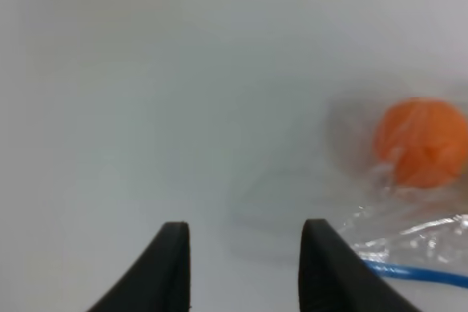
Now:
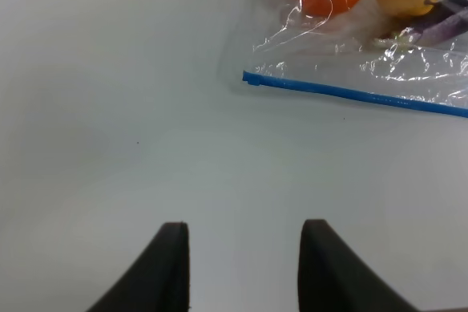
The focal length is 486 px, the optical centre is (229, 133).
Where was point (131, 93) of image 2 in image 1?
out of view
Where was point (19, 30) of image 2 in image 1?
[37, 310]
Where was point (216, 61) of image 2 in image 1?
out of view
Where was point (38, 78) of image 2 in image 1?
out of view
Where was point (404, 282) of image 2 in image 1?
out of view
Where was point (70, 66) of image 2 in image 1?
out of view
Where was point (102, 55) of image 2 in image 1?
out of view
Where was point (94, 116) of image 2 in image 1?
out of view
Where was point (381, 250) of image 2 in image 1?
out of view
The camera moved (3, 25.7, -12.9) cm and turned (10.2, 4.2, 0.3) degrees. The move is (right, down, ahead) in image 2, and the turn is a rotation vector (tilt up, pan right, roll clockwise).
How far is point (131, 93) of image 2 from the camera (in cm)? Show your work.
Match in image 1: out of view, so can't triangulate
Depth ~ 39.9 cm
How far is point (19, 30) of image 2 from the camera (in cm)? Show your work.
Match in image 1: (37, 310)
Lens distortion: small
Without the rotation = (37, 310) rotated by (-10.2, -4.2, -0.3) degrees = (-24, 426)
Disparity in y = 426 - 30 = 396 px
Pixels from centre = 426 - 133 = 293 px
Depth = (focal length * move down - pixels from centre * move ahead) / disparity = (486 * 25.7 - 293 * (-12.9)) / 396 = (12490.2 - (-3779.7)) / 396 = 16269.9 / 396 = 41.1 cm
